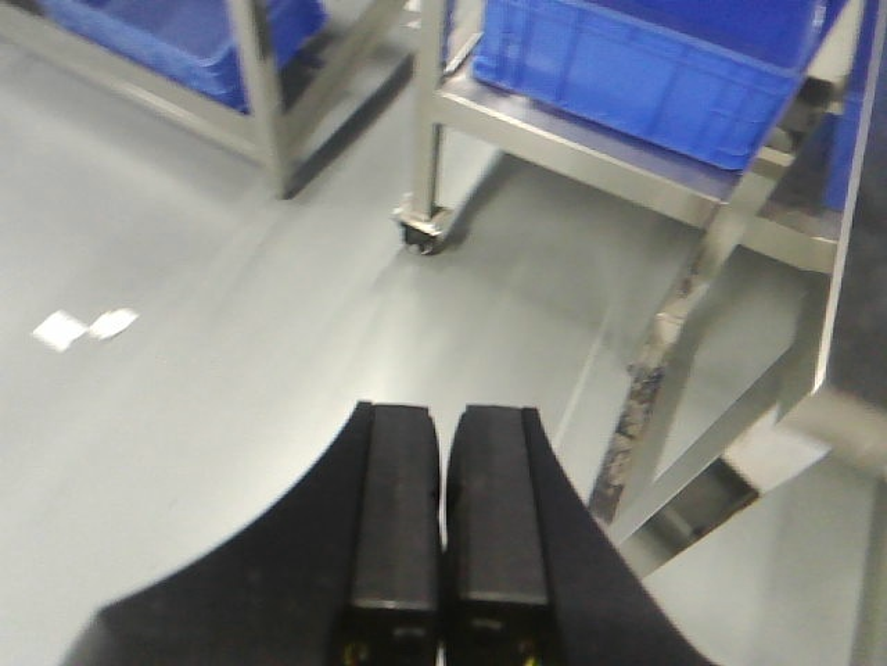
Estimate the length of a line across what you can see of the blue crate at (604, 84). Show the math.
Actual size ≈ 41.5 cm
Edge pixels: (492, 84), (798, 84)
Size in pixels = 798 − 492 = 306 px
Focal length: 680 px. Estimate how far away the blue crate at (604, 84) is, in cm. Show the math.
Depth = focal length × actual size / size in pixels = 680 × 41.5 / 306 = 92.2 cm
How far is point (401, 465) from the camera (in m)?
0.105
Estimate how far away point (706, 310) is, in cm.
121.6
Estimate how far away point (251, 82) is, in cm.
107.3
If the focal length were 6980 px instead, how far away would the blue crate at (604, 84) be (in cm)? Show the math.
Depth = focal length × actual size / size in pixels = 6980 × 41.5 / 306 = 946.6 cm
